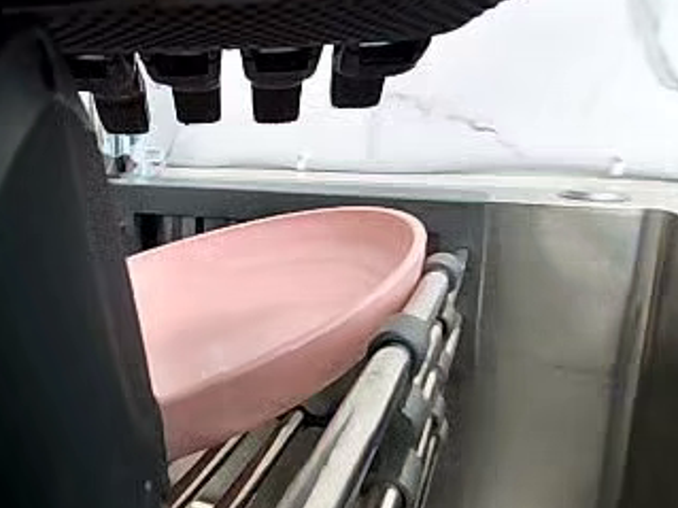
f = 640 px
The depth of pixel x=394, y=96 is 47.8cm.
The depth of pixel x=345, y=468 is 11.4cm.
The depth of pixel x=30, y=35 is 5.6cm.
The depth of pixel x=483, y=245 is 32.7cm.
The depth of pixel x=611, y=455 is 32.9cm.
